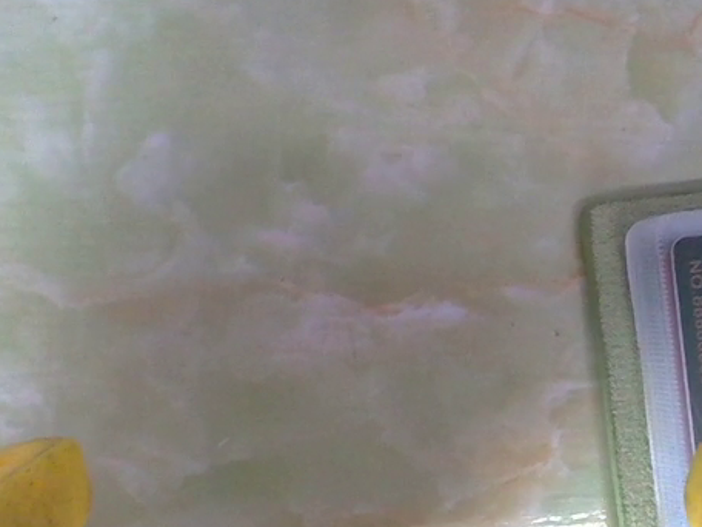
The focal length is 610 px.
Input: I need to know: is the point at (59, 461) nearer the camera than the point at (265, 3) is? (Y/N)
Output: Y
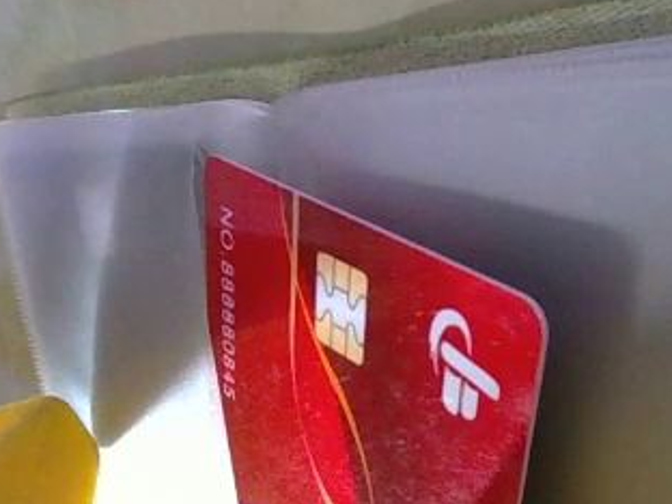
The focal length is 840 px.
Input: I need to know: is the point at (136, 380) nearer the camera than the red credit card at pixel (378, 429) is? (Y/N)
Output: N
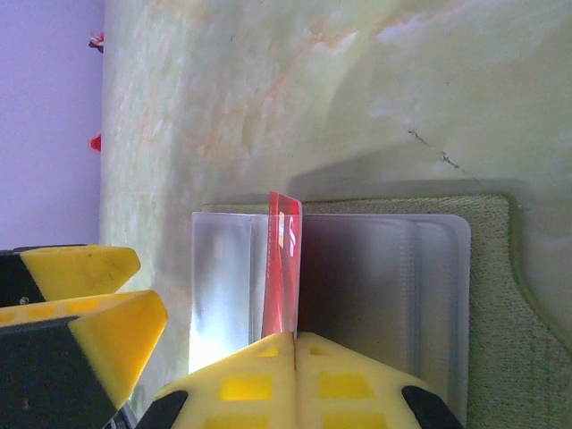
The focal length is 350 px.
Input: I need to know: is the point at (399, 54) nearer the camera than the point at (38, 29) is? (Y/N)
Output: Y
